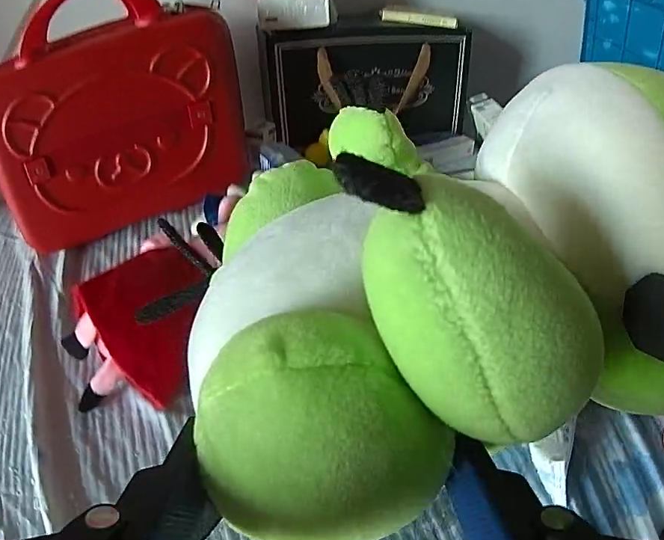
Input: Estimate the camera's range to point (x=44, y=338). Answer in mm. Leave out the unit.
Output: 392
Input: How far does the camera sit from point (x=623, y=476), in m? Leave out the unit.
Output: 0.276
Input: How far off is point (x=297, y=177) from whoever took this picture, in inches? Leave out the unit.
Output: 6.5
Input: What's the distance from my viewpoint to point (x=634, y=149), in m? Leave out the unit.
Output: 0.087
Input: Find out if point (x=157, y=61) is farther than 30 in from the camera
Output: no
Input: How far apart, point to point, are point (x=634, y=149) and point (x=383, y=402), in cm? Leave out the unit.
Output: 8.0
